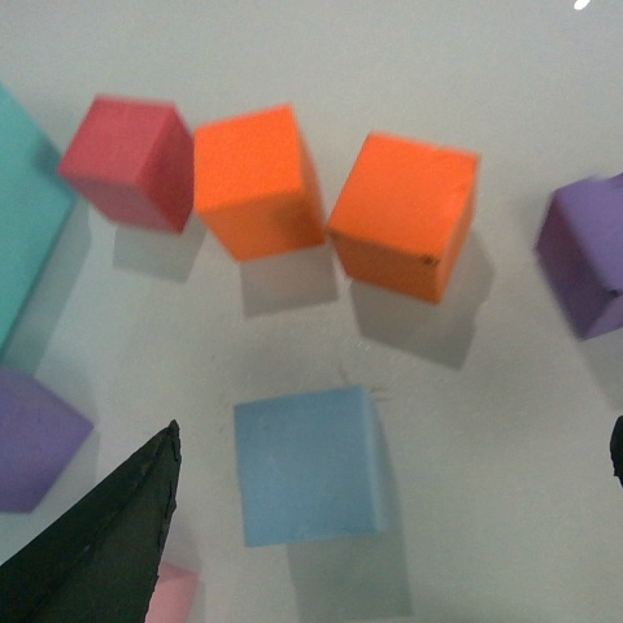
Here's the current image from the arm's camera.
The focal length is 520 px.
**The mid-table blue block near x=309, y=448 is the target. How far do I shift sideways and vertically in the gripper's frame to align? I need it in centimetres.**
left 1.8 and down 8.8

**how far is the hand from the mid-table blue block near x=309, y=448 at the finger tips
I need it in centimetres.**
12.5

